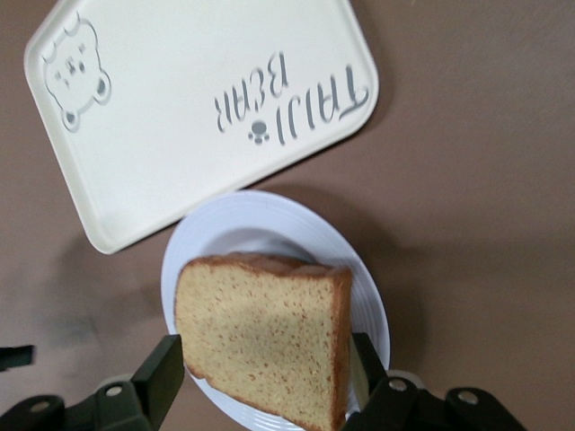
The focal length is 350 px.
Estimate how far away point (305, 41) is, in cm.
25.9
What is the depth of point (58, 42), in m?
0.400
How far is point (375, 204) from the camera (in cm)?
25.9
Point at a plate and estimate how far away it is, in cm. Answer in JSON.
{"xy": [246, 220], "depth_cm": 28.4}
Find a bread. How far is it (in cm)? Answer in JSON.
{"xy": [264, 321], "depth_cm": 23.9}
